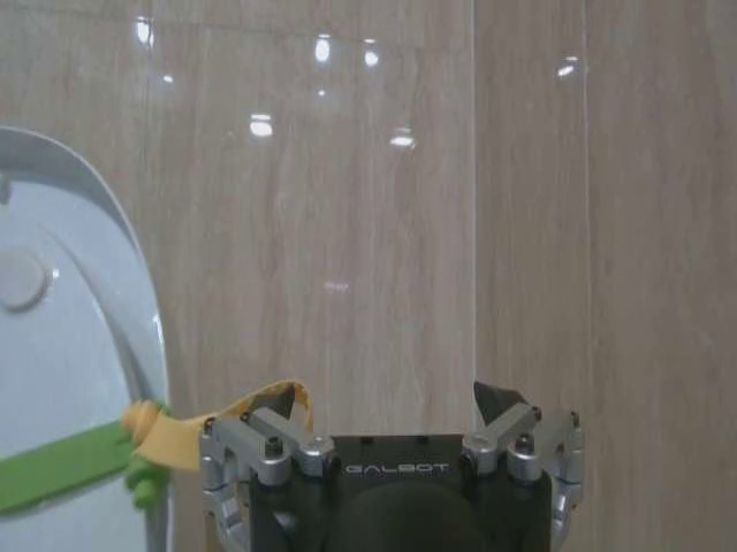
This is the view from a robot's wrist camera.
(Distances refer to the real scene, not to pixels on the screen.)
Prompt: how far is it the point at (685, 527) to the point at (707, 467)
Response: About 3.6 centimeters

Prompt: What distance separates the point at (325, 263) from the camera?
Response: About 55.7 centimeters

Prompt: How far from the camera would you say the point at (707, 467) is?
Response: About 22.5 centimeters

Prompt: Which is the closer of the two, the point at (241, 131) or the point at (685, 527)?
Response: The point at (685, 527)

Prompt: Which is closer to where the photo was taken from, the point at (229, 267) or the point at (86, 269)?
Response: The point at (86, 269)

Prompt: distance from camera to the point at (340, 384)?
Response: About 55.6 centimeters

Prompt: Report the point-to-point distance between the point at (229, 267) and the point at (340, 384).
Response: About 20.6 centimeters

